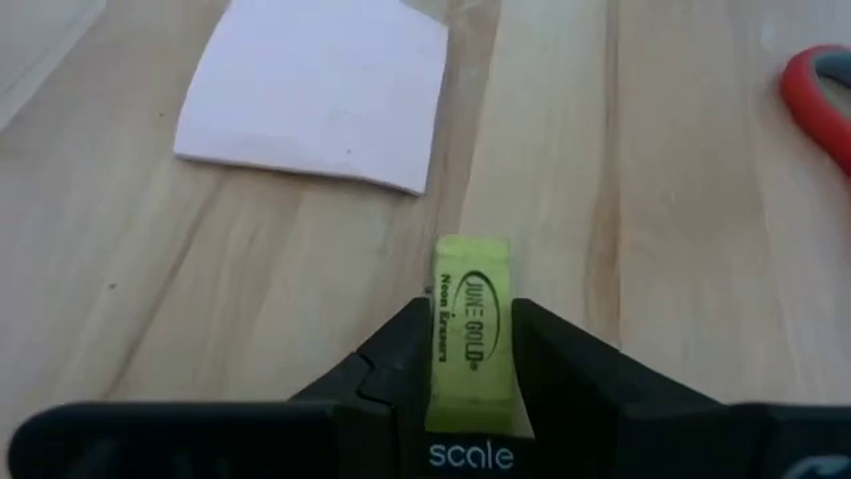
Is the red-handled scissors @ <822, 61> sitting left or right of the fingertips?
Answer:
right
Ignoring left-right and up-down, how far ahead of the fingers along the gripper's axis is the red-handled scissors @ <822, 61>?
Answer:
75 mm
